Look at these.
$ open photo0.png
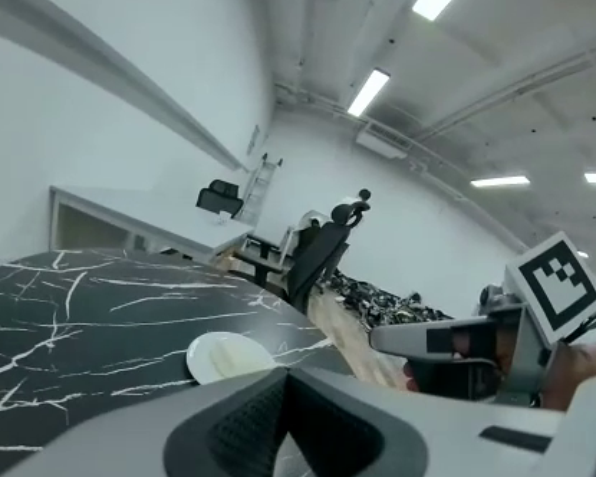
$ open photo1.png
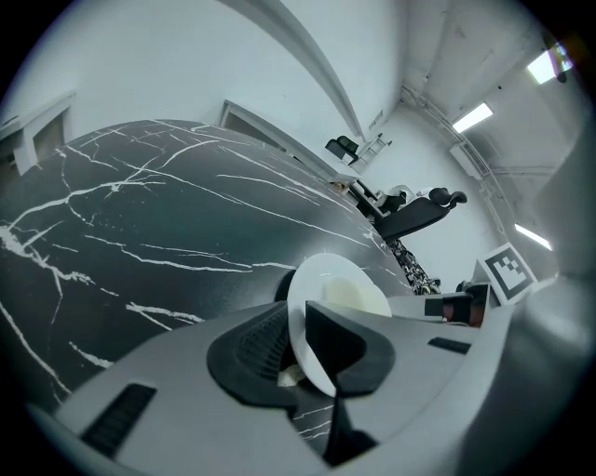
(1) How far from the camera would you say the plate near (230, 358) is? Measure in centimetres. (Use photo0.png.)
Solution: 32cm.
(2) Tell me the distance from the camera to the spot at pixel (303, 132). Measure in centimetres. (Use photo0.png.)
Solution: 447cm.
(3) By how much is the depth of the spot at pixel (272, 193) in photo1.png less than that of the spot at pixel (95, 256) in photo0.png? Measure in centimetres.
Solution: 22cm.
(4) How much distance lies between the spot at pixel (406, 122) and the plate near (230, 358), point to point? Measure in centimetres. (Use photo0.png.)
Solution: 483cm.
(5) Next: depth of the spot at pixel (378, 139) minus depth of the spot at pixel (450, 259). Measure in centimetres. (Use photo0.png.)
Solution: -67cm.
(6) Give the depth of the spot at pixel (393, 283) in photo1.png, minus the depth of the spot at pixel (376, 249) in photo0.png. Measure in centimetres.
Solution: -433cm.
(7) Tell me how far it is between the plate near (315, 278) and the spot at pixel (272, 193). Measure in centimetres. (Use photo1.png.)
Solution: 16cm.
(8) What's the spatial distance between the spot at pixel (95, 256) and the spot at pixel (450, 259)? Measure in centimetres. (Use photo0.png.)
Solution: 590cm.
